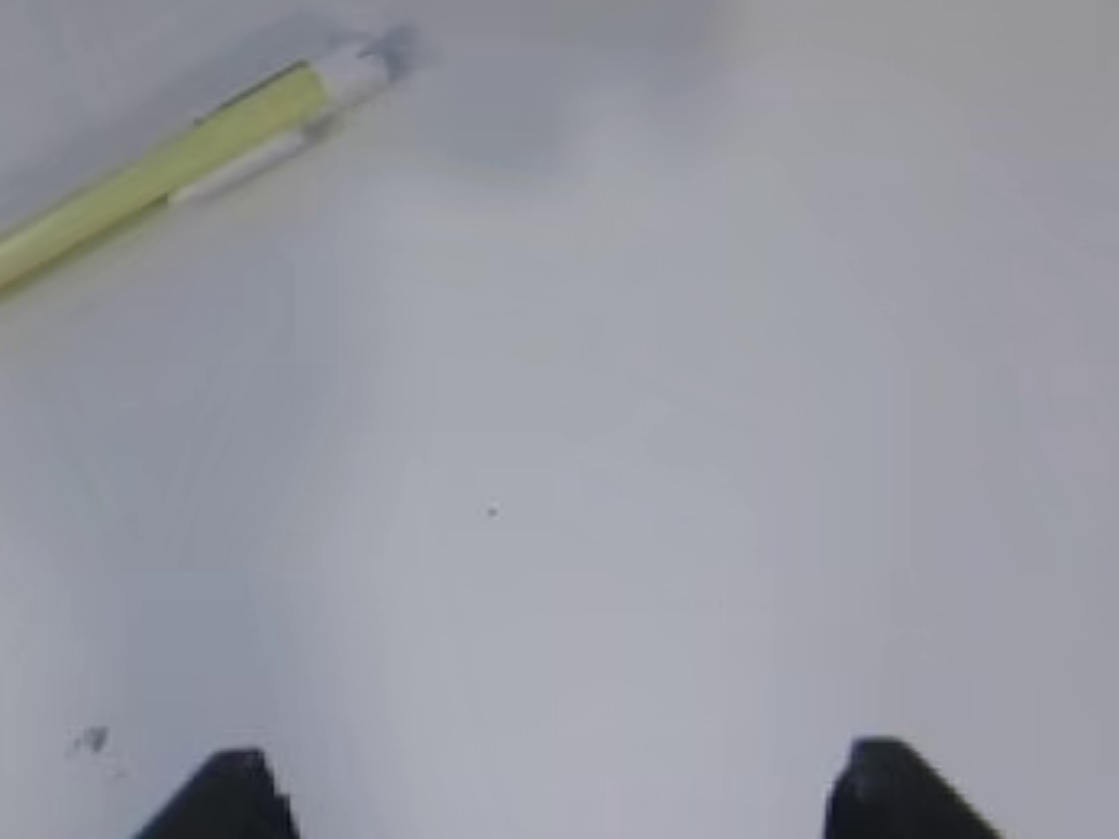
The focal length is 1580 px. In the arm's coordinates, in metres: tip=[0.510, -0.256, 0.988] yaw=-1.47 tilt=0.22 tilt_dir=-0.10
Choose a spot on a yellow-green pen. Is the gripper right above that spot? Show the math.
Yellow-green pen: pixel (266, 124)
Going straight down, the gripper lands at: (482, 383)
Gap right in the image ~ -0.040 m
Gap up in the image ~ 0.049 m
Image right, in the arm's axes = (cos(yaw), sin(yaw)) = (cos(-1.47), sin(-1.47)) = (0.101, -0.995)
Image up, in the arm's axes = (-sin(yaw), cos(yaw)) = (0.995, 0.101)
Move = gap right * image right + gap up * image up = -0.040 * (0.101, -0.995) + 0.049 * (0.995, 0.101) = (0.045, 0.045) m
New position = tip + move = (0.510, -0.256) + (0.045, 0.045) = (0.555, -0.211) m
Length of the move = sqrt(0.045**2 + 0.045**2) = 0.064 m
Lined up (within 0.02 m)? 0.064 >= 0.02, so no
